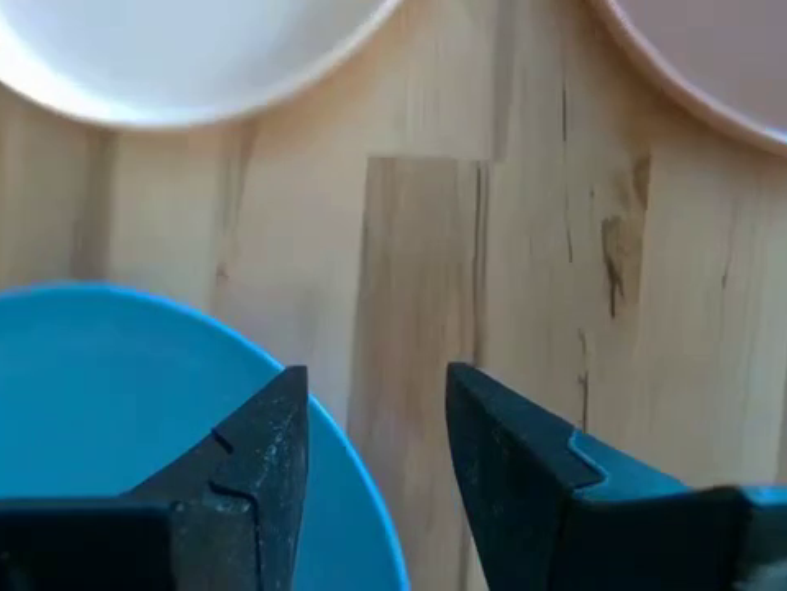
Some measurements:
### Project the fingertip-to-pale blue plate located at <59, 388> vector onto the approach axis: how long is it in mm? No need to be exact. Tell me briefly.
Roughly 62 mm.

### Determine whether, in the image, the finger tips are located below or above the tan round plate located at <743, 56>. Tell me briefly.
In the image, the finger tips are below the tan round plate located at <743, 56>.

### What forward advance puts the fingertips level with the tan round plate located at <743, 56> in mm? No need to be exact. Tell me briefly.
Something like 81 mm.

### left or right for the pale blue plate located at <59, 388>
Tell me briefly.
left

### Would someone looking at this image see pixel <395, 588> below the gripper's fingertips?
Yes.

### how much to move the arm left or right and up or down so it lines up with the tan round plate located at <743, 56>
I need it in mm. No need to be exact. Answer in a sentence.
Adjust 116 mm to the right and 68 mm up.

